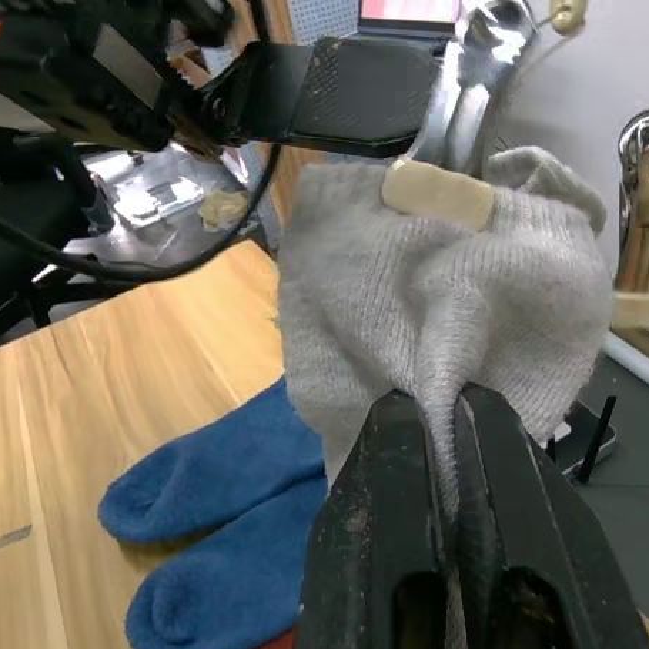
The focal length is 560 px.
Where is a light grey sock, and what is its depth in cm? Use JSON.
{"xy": [422, 307], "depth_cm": 9.9}
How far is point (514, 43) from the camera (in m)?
0.116
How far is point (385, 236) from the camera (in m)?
0.105
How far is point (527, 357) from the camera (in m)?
0.106
